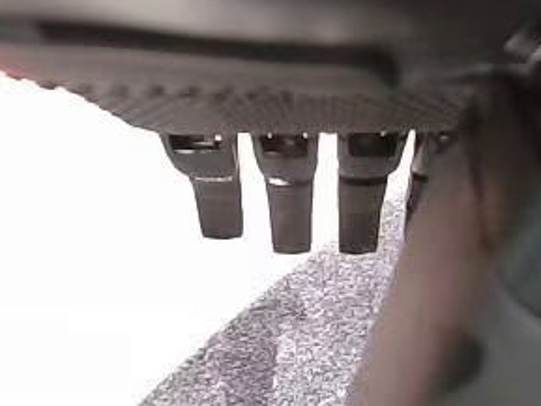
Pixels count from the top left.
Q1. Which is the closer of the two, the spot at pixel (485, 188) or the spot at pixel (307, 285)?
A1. The spot at pixel (485, 188).

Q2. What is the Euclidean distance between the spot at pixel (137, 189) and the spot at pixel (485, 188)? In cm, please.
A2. 62.3 centimeters.

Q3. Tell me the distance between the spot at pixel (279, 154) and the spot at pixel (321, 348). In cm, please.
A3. 49.1 centimeters.

